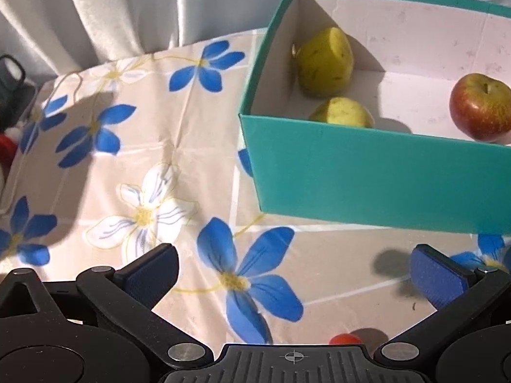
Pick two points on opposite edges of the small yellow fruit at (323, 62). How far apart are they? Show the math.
Actual size ≈ 5.7 cm
Endpoints: (297, 66), (353, 58)
Size in pixels = sqrt((353 - 297)^2 + (66 - 58)^2) = 57 px
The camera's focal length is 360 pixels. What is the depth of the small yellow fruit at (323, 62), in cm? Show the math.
Depth = focal length * actual size / size in pixels = 360 * 5.7 / 57 = 36.0 cm
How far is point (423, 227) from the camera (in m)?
0.27
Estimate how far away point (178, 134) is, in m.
0.36
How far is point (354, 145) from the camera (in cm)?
21.0
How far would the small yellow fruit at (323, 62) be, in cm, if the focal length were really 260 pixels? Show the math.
Depth = focal length * actual size / size in pixels = 260 * 5.7 / 57 = 26.0 cm
